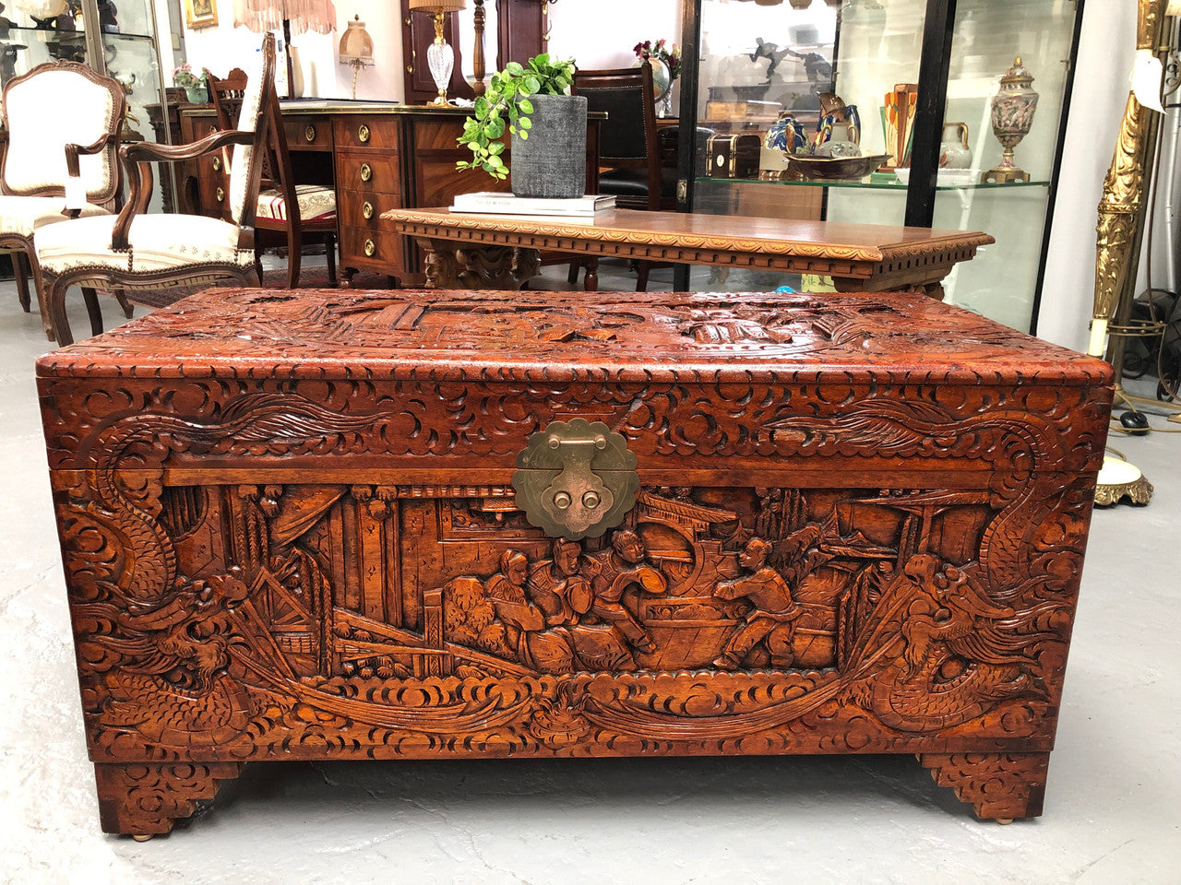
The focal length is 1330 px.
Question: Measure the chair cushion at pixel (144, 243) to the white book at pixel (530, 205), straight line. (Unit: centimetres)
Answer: They're about 98.1 centimetres apart.

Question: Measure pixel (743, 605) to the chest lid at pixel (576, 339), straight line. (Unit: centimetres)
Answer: They're about 32.3 centimetres apart.

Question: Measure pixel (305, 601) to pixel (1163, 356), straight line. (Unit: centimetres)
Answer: They're about 241.1 centimetres apart.

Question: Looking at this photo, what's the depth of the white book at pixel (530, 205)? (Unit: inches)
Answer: I'd estimate 95.6 inches.

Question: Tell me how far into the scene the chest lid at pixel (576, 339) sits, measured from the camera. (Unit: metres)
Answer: Roughly 1.385 metres.

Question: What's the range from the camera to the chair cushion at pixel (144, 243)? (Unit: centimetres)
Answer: Looks like 289.8 centimetres.

